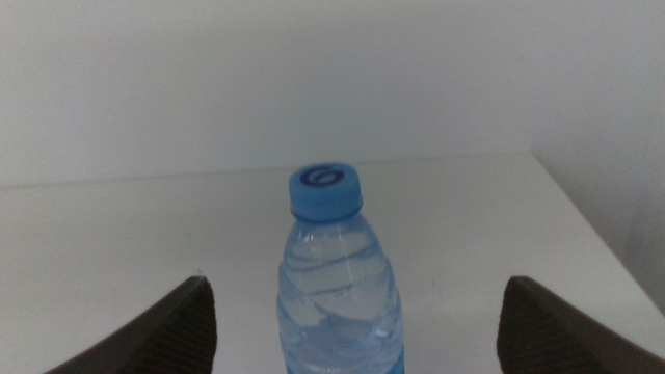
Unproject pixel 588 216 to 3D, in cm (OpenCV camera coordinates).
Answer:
(33.8, 4.0, 62.4)

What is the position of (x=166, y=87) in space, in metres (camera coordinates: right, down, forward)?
(-0.197, -0.117, 0.561)

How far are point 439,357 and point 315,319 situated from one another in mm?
141

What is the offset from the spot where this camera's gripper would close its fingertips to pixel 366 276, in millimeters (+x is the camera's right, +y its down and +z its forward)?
(8, 9, 90)

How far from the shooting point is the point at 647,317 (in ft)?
1.108

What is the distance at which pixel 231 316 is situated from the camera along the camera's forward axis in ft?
1.189

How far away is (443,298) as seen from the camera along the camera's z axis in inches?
14.35

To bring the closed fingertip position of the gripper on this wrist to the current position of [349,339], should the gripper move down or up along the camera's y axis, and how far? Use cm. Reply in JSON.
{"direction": "down", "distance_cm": 3.7}

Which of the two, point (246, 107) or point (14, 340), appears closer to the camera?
point (14, 340)

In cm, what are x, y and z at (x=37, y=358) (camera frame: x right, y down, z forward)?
(-21.3, 12.5, 34.1)

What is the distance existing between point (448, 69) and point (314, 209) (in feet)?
1.324

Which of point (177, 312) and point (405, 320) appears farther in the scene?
point (405, 320)

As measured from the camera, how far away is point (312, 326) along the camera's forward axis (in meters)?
0.213

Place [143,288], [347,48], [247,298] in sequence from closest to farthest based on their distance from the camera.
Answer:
[247,298], [143,288], [347,48]

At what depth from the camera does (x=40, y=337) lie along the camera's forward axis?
362 millimetres

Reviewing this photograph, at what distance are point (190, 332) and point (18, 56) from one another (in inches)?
23.13

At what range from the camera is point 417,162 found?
576 millimetres

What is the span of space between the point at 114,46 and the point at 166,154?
0.140 m

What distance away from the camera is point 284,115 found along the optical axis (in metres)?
0.573

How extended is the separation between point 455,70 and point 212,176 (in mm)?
324

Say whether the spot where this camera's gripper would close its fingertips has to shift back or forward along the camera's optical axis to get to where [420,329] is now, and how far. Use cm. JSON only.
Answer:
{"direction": "forward", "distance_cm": 21.9}

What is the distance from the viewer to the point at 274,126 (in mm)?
580

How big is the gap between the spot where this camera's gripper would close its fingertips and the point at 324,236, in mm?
79

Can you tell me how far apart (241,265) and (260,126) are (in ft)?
0.709

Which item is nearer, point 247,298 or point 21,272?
point 247,298

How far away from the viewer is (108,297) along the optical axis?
398 millimetres

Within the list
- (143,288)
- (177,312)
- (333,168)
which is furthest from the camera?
(143,288)
